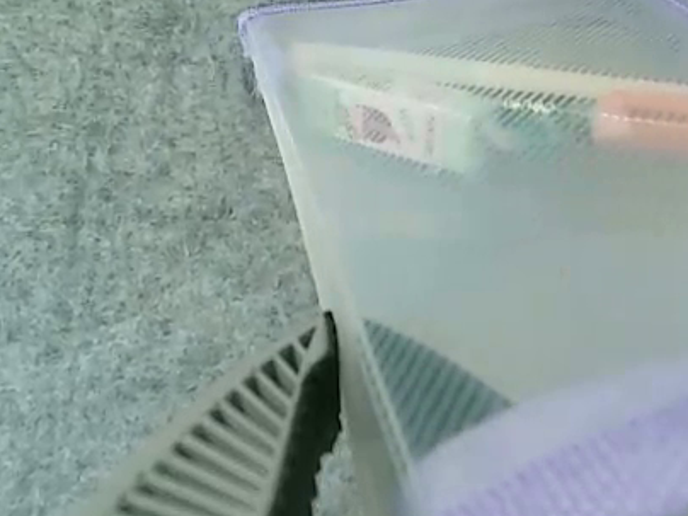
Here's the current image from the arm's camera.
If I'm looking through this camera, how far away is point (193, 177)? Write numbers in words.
twenty-five centimetres
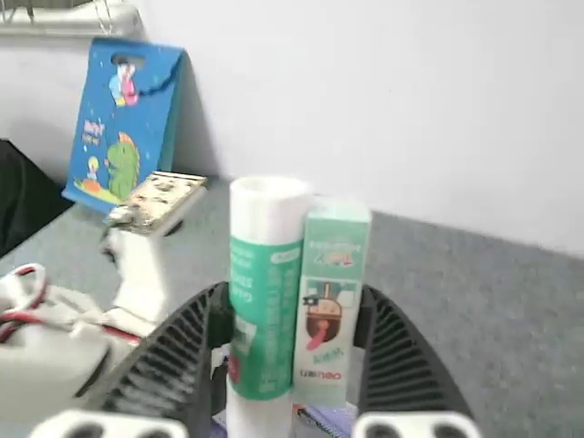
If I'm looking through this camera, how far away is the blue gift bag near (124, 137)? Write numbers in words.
sixty-four centimetres
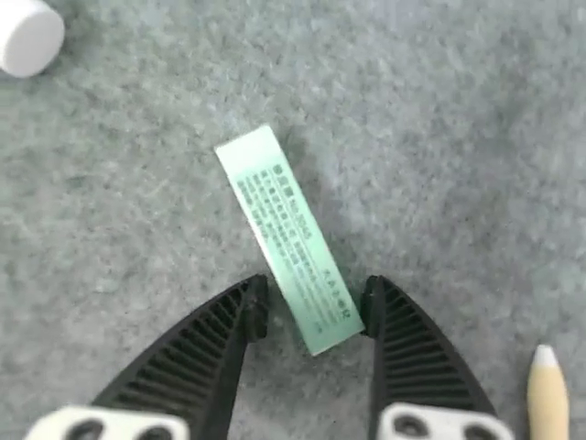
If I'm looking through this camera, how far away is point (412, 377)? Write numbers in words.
nine centimetres
